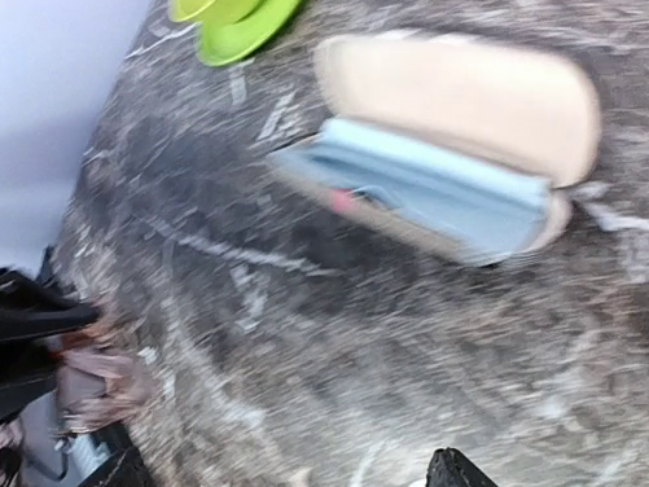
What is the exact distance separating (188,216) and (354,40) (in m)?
0.221

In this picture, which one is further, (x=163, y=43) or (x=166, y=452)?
(x=163, y=43)

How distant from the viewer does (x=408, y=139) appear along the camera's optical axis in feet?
0.728

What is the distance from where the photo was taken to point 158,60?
1.636 ft

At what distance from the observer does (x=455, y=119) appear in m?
0.207

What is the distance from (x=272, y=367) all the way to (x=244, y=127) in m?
0.189

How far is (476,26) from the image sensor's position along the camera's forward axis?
226 millimetres

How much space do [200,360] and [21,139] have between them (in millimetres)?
515

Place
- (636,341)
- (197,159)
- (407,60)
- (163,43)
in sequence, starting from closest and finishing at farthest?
(636,341) < (407,60) < (197,159) < (163,43)

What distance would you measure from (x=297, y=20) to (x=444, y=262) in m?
0.237

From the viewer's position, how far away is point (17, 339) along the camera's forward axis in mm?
181

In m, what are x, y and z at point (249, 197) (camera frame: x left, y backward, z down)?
(0.055, -0.321, -0.034)

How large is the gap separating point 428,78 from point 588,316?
0.131 metres

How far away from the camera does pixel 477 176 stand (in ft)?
0.643

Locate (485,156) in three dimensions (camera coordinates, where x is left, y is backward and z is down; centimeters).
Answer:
(-7.7, -19.9, -4.1)

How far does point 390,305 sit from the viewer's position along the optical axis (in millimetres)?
230

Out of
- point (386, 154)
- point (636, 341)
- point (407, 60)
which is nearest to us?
point (636, 341)

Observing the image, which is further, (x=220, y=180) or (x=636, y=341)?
(x=220, y=180)

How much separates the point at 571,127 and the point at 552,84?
1.8 centimetres

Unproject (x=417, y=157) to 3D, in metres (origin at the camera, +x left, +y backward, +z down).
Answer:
(-0.047, -0.218, -0.043)

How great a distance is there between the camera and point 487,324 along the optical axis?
194 mm

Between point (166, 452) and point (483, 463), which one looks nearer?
point (483, 463)

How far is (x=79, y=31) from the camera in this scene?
1.852 feet
